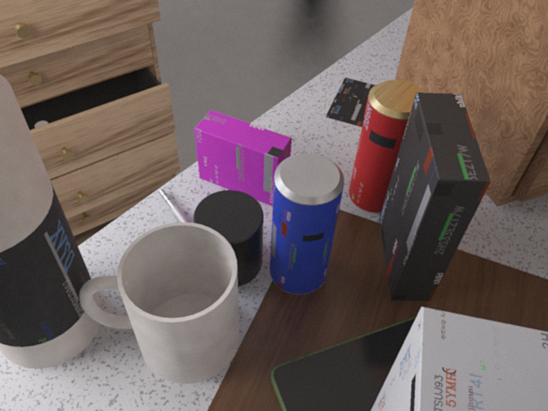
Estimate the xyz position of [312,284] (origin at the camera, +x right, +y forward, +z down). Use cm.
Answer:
(3.4, 47.6, 7.0)

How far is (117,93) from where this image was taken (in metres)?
1.456

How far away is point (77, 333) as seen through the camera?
1.408ft

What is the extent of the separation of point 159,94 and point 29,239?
1.001 meters

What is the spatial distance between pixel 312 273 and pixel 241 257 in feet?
0.204

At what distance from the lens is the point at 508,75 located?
50.2cm

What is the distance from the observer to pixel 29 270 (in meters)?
0.348

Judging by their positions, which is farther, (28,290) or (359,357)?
(359,357)

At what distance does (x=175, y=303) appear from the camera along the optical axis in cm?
47.5

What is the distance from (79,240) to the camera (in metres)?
1.563

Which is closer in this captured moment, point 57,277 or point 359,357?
point 57,277

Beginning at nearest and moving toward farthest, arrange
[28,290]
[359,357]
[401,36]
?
[28,290] → [359,357] → [401,36]

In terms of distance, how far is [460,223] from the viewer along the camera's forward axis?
40.1cm

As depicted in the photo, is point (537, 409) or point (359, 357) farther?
point (359, 357)

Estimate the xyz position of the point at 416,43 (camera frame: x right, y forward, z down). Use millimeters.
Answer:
(167, 628, -190)

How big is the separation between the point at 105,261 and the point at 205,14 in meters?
2.082

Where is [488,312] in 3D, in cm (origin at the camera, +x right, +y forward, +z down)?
(19.4, 48.4, 9.6)

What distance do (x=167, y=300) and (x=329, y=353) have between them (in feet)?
0.490

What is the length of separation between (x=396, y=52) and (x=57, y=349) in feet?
1.873

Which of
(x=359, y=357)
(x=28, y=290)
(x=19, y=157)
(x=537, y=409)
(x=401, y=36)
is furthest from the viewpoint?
(x=401, y=36)

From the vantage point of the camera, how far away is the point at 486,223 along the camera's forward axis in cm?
55.1

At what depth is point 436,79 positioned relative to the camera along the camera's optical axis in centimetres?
60.9

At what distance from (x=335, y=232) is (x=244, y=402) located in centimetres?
19.1
